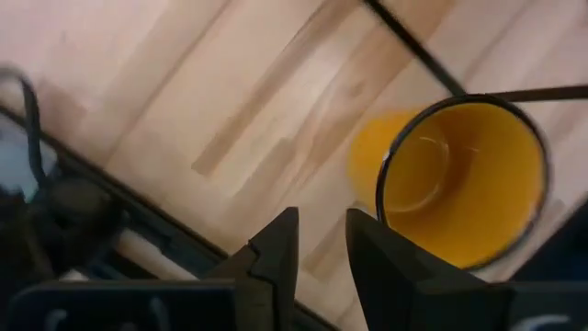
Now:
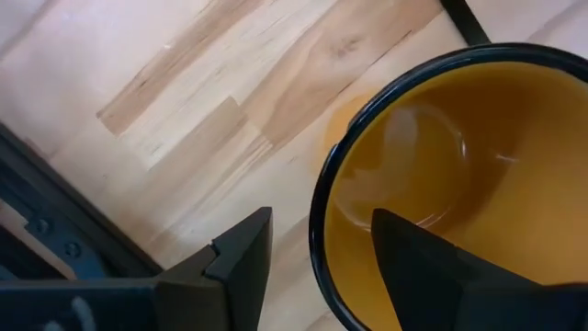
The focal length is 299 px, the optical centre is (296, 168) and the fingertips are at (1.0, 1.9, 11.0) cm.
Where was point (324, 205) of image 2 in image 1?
[382, 198]
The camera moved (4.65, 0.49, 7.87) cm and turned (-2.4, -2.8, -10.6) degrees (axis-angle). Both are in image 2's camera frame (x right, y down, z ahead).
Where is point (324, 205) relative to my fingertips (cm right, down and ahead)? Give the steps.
Match in image 1: (382, 198)
Lens distortion: small
With the camera's turn undone = (382, 198) rotated by (2.4, 2.8, 10.6) degrees = (392, 203)
Shift in x = 392 - 324 = 68 px
Pixels from centre = 392 - 296 = 96 px
Depth = (focal length · move right - pixels from centre · move ahead) / shift = (299 · 4.65 - 96 · 7.87) / 68 = (1390.35 - 755.52) / 68 = 634.83 / 68 = 9.3 cm
Right of the camera = (x - centre x) · depth / focal length = (324 - 296) · 9.3 / 299 = 0.9 cm
Down from the camera = (y - centre y) · depth / focal length = (205 - 168) · 9.3 / 299 = 1.2 cm
Offset = (right, down, depth) - fingertips = (0.9, 1.2, 9.3) - (1.0, 1.9, 11.0) = (-0.1, -0.7, -1.7) cm
If I closed now, would that point be between the fingertips? maybe
